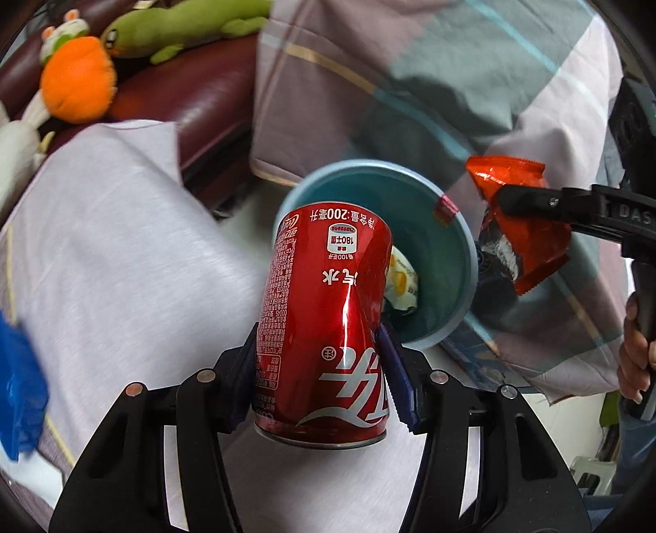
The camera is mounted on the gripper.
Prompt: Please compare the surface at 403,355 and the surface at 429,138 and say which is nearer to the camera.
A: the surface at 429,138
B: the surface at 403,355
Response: B

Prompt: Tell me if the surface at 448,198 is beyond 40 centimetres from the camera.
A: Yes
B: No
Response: B

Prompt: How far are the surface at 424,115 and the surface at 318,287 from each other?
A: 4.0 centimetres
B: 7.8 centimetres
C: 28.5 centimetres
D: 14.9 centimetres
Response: C

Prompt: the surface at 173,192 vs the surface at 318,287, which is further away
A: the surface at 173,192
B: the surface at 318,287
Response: A

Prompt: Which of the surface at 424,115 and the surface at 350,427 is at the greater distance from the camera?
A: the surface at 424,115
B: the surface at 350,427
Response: A

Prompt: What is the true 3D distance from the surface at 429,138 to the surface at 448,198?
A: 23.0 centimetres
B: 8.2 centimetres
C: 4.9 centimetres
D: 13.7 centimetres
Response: B

